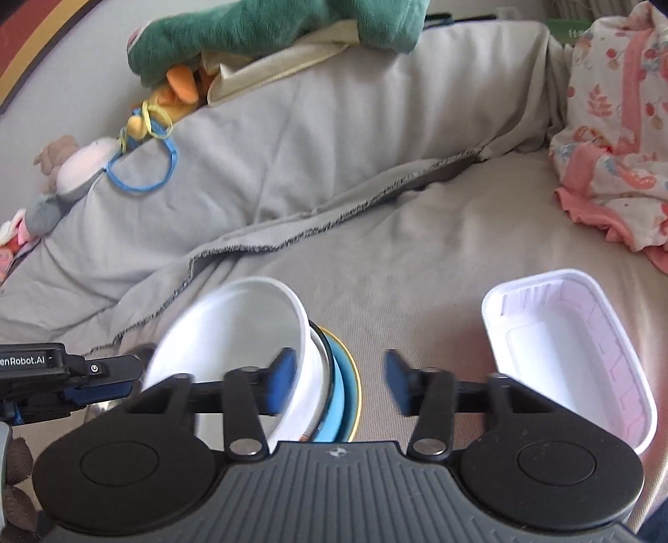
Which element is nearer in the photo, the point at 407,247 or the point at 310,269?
the point at 407,247

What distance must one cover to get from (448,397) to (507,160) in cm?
54.7

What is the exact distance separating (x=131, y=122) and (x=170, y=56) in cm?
14.4

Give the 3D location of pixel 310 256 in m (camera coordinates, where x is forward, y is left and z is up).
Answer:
(0.447, 0.039, 0.036)

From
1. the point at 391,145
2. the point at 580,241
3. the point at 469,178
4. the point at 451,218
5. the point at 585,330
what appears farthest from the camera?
the point at 391,145

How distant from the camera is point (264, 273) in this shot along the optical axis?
0.455 meters

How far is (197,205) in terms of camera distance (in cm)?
53.9

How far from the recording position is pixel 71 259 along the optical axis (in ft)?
1.743

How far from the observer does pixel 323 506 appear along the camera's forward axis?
41 mm

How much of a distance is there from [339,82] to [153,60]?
0.340 meters

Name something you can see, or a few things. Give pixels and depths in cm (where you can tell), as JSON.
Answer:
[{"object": "blue band", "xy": [142, 171]}, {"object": "green plush toy", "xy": [266, 34], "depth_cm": 35.5}, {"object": "white plastic tray", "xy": [572, 355], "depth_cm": 20.6}]

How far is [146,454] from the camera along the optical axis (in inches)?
1.87

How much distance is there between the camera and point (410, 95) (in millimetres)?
465

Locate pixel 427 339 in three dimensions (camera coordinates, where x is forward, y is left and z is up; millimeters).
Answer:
(276, -82, -53)

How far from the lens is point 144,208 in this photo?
52.7 centimetres

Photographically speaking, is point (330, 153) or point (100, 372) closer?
point (100, 372)

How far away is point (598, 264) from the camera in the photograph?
251 mm

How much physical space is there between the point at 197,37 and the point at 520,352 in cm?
59.6
